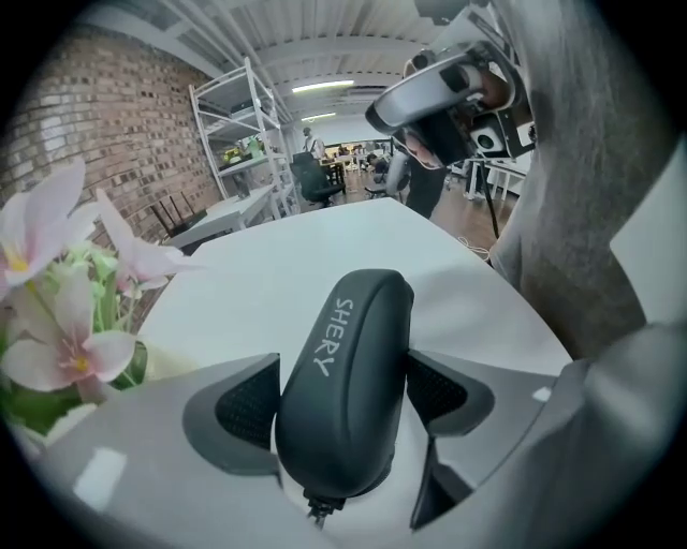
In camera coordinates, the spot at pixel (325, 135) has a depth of 4.1 m.
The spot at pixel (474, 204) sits 2.6 m from the camera.
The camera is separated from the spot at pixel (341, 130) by 4.0 m.
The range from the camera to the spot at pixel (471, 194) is 2.7 m.
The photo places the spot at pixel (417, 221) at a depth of 0.3 m.
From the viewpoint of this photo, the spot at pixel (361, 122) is 3.9 m away.
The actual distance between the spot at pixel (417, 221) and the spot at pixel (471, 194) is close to 3.8 m.
